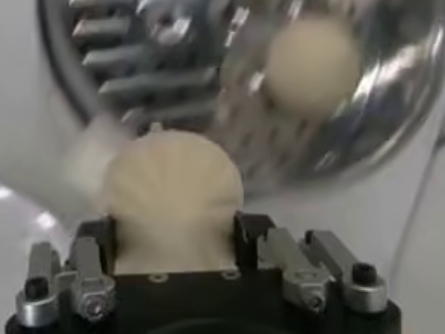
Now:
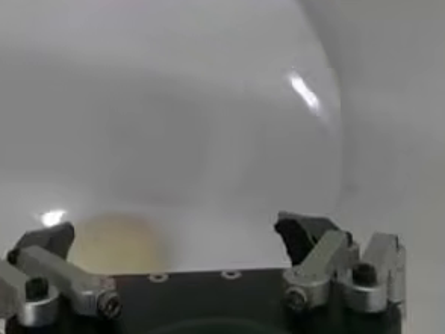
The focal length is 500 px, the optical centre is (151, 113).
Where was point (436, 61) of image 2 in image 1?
out of view
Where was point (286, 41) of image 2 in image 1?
hidden
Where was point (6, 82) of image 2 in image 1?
out of view
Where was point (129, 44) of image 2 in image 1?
out of view
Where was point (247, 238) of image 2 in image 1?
out of view
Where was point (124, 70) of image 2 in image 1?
out of view
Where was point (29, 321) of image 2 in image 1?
on the gripper
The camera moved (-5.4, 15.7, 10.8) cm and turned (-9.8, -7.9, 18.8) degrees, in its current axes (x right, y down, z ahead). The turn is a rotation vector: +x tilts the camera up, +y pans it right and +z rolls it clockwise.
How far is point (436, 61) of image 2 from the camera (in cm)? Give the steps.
Same point in image 1: out of view, so can't triangulate
Estimated depth ≈ 40.3 cm
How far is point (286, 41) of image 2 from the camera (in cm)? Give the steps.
Same point in image 1: hidden, so can't triangulate
Estimated depth ≈ 37.5 cm
